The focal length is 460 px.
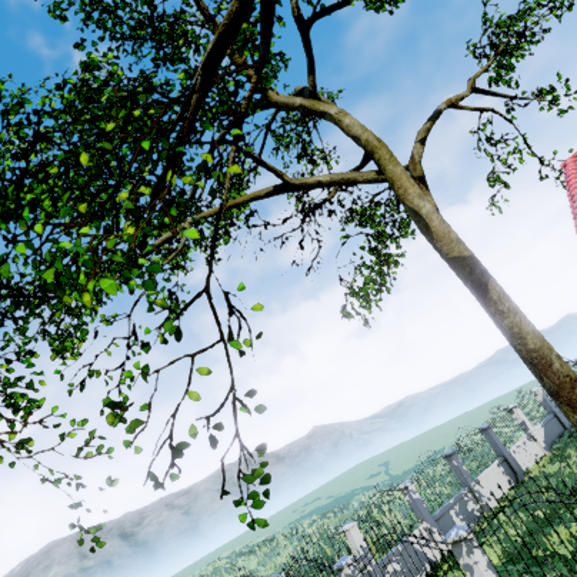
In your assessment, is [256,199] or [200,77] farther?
[256,199]

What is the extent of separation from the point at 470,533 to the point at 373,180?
41.2 feet

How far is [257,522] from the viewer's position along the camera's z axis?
518cm

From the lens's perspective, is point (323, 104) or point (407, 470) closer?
point (323, 104)

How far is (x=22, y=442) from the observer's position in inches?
403

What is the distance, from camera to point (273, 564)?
28.9 metres

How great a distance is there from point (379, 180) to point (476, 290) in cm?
534

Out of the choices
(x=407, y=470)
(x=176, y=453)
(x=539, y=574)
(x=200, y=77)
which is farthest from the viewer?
(x=407, y=470)

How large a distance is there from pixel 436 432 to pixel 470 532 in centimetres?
6777

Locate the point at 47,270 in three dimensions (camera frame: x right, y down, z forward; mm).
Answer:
(-1823, -140, 3275)

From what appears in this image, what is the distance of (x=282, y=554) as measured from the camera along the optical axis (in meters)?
29.5

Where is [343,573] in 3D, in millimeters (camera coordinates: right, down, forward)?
(1141, 6255, 10416)

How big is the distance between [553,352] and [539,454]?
32.4 ft

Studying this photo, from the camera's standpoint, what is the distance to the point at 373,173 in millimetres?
17689

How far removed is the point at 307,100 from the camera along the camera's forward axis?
1917cm

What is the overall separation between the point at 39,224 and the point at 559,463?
841 inches

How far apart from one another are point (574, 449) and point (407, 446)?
55.3 meters

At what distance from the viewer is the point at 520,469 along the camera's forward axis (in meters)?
21.1

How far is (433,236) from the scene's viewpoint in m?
16.3

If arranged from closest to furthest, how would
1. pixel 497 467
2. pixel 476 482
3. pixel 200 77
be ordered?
pixel 200 77, pixel 476 482, pixel 497 467

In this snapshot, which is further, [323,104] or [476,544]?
[323,104]

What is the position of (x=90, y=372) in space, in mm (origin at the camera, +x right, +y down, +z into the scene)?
(-6440, 2669, 14261)

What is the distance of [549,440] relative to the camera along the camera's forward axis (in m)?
23.6
